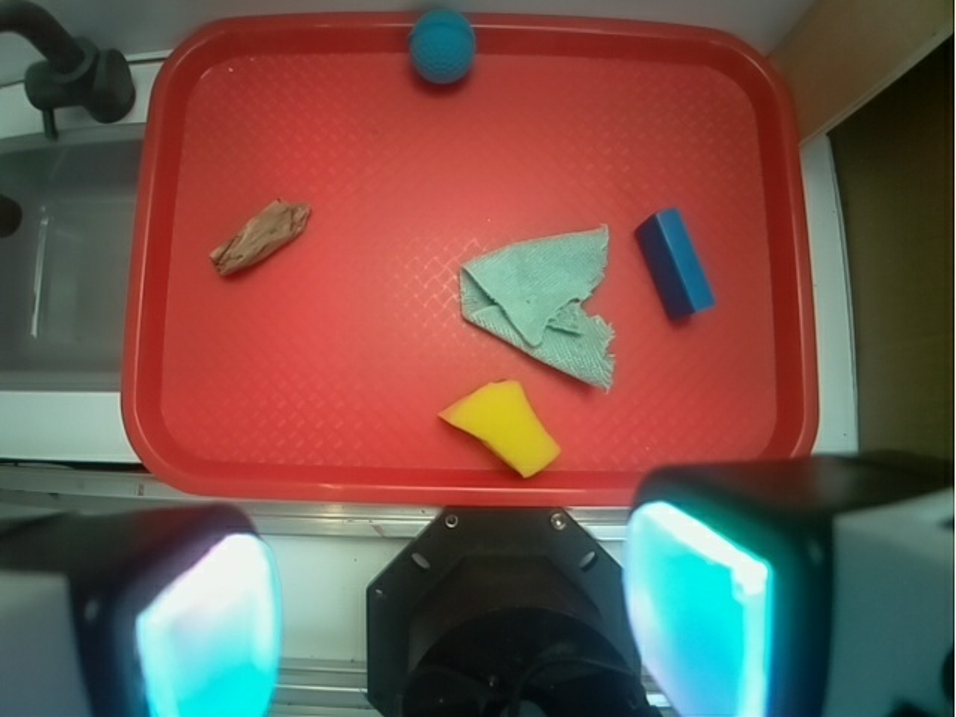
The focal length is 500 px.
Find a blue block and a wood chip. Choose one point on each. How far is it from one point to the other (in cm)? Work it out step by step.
Blue block: at (674, 263), depth ≈ 27.2 cm
Wood chip: at (259, 235), depth ≈ 27.7 cm
Difference across the image ≈ 23.5 cm
Depth difference = 27.7 − 27.2 = 0.5 cm
Straight-line distance = √(difference across the image² + depth difference²) = √(23.5² + 0.5²) = 23.5 cm
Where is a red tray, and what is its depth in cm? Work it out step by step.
Pixel: (299, 435)
Opposite edges: (132, 255), (809, 266)
Size in pixels = √((809 − 132)² + (266 − 255)²) = 677 px
Physical size ≈ 40.2 cm
Depth = focal length × physical size ÷ size in pixels = 500 × 40.2 ÷ 677 = 29.7 cm
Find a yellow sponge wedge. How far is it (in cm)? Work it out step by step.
Pixel: (502, 426)
Opposite edges: (474, 392), (527, 477)
Size in pixels = √((527 − 474)² + (477 − 392)²) = 100 px
Physical size ≈ 5.2 cm
Depth = focal length × physical size ÷ size in pixels = 500 × 5.2 ÷ 100 = 26.0 cm
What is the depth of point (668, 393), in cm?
28.9
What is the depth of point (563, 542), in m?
0.265
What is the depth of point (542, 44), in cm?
30.0
